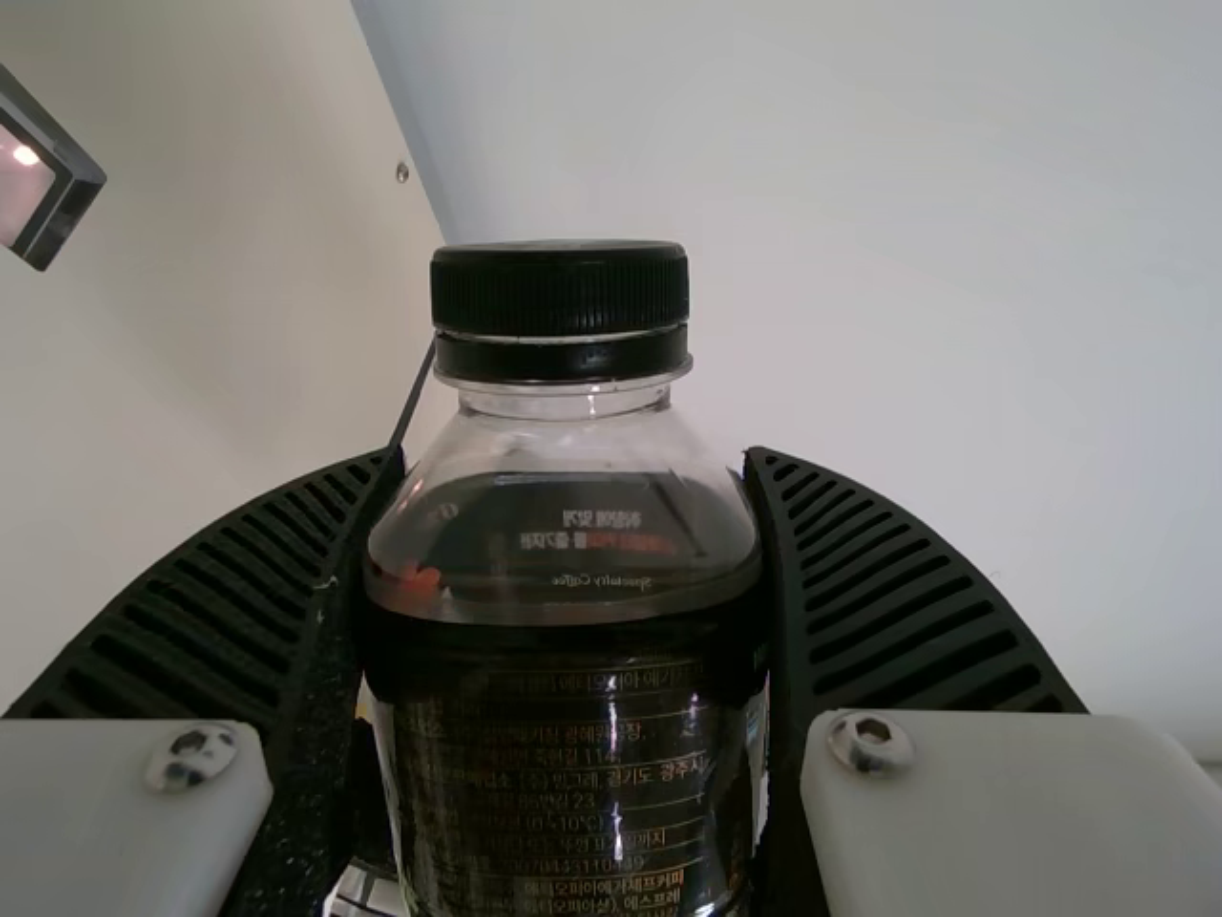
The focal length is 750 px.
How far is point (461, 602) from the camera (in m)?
0.09
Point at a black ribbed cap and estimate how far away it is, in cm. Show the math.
Location: (592, 287)
Endpoints: (560, 241), (560, 381)
Size in the image = 381 - 241 = 140 px
Physical size ≈ 1.8 cm
Distance = focal length × physical size / size in the image = 750 × 1.8 / 140 = 9.6 cm
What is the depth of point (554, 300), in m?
0.10
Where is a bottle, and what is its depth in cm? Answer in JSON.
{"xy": [562, 621], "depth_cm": 8.8}
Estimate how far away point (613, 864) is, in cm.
9.2
